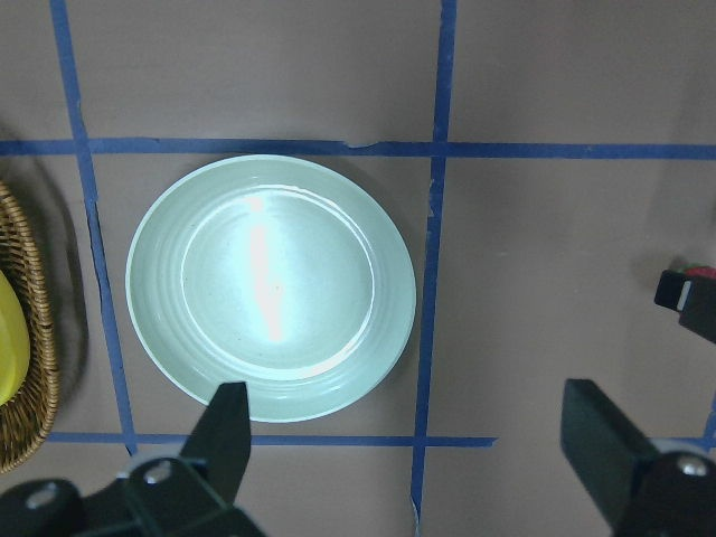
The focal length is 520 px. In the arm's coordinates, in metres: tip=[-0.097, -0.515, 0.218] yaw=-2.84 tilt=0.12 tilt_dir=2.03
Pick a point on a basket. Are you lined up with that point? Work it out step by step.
Basket: at (28, 413)
Where the gripper would land: (384, 230)
Offset right in the picture ≈ -0.270 m
Offset up in the picture ≈ -0.136 m
Picture right, in the arm's axes = (cos(yaw), sin(yaw)) = (cos(-2.84), sin(-2.84)) = (-0.955, -0.297)
Picture up, in the arm's axes = (-sin(yaw), cos(yaw)) = (0.297, -0.955)
Move = offset right · picture right + offset up · picture up = -0.270 · (-0.955, -0.297) + (-0.136) · (0.297, -0.955) = (0.217, 0.210) m
New position = tip + move = (-0.097, -0.515) + (0.217, 0.210) = (0.120, -0.305) m
Distance to move = √(0.217² + 0.210²) = 0.302 m
Lined up (within 0.02 m)? 0.302 ≥ 0.02, so no
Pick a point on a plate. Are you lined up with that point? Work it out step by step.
Plate: at (272, 279)
Where the gripper would land: (384, 230)
Offset right in the picture ≈ -0.080 m
Offset up in the picture ≈ -0.037 m
Picture right, in the arm's axes = (cos(yaw), sin(yaw)) = (cos(-2.84), sin(-2.84)) = (-0.955, -0.297)
Picture up, in the arm's axes = (-sin(yaw), cos(yaw)) = (0.297, -0.955)
Move = offset right · picture right + offset up · picture up = -0.080 · (-0.955, -0.297) + (-0.037) · (0.297, -0.955) = (0.065, 0.059) m
New position = tip + move = (-0.097, -0.515) + (0.065, 0.059) = (-0.032, -0.456) m
Distance to move = √(0.065² + 0.059²) = 0.088 m
Lined up (within 0.02 m)? 0.088 ≥ 0.02, so no
